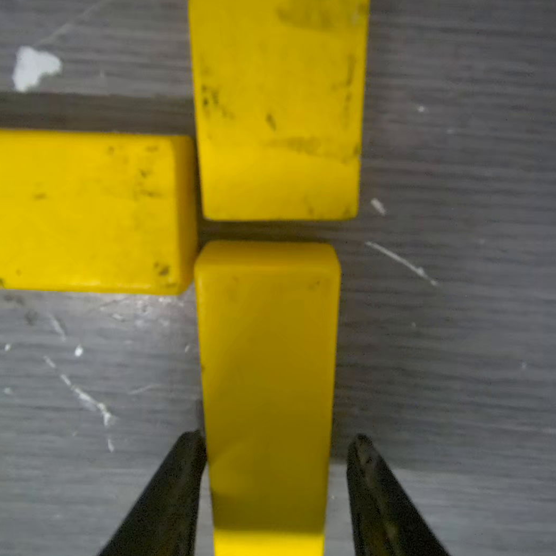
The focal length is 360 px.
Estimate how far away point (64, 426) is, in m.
0.098
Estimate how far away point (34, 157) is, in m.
0.063
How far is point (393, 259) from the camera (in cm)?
8.2
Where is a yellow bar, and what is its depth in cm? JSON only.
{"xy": [259, 529], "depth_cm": 8.4}
